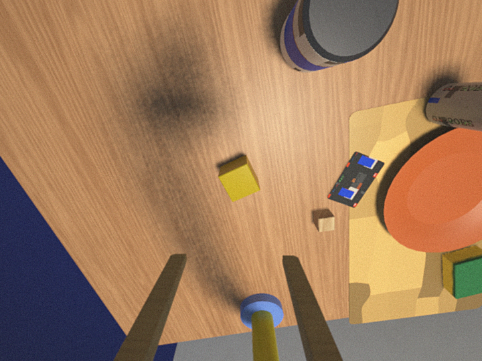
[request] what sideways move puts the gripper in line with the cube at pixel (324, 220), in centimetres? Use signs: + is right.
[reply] 13.5
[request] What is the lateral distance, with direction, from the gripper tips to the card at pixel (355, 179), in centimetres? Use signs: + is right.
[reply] 18.5
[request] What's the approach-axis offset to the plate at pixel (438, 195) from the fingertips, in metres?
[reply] 0.236
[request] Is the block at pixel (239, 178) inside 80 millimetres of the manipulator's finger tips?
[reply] no
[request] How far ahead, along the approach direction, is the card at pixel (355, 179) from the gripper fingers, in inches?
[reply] 9.3
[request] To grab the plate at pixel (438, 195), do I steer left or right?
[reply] right
